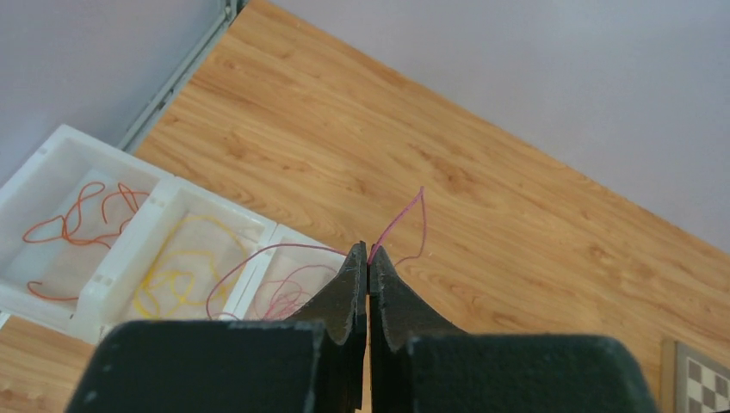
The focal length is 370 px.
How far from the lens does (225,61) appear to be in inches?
21.93

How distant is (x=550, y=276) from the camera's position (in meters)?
0.622

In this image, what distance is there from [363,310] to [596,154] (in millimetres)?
732

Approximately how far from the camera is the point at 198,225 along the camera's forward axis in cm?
46.3

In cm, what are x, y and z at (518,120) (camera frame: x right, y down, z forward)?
(26.5, -16.2, 66.8)

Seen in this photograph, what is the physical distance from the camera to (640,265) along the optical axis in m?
0.702

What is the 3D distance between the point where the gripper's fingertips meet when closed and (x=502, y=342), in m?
0.117

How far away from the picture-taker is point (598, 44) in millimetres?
506

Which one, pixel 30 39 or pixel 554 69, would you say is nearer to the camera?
pixel 30 39

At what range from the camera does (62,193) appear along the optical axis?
0.411 meters

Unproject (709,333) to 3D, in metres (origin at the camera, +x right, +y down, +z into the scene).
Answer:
(0.644, 0.235, 0.702)

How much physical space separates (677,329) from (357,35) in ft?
2.568

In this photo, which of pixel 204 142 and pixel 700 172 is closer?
pixel 204 142

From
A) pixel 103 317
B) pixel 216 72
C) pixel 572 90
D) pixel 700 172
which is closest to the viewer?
pixel 103 317

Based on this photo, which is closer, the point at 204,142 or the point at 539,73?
the point at 204,142

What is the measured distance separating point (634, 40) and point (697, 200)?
398 mm

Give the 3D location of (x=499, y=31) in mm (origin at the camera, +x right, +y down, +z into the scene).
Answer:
(186, -260, 536)

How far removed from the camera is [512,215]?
0.639 m

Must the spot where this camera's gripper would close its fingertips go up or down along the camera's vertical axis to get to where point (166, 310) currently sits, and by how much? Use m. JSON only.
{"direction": "down", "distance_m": 0.097}

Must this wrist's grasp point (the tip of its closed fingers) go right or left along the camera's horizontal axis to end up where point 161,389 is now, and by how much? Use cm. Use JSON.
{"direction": "left", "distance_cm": 1.6}

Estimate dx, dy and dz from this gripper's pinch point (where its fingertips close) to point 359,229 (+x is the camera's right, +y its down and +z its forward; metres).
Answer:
(-0.016, 0.010, 0.388)

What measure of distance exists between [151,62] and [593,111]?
66.6 centimetres

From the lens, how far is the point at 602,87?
0.560 meters

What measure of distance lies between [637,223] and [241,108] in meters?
0.769

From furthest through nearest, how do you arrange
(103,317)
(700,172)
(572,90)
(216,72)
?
(700,172) > (572,90) > (216,72) > (103,317)

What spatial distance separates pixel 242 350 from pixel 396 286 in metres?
0.071

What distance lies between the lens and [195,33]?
0.565m
